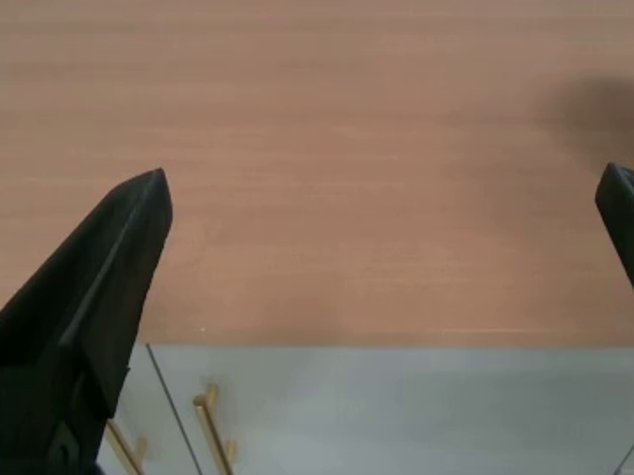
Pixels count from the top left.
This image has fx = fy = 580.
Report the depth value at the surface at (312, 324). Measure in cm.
37.9 cm
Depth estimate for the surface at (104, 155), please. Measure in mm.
512 mm
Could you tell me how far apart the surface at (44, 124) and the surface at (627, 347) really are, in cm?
53.1 cm
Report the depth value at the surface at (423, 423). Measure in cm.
46.6 cm
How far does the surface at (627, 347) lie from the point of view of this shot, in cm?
36.1 cm
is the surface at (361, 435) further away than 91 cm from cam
nope
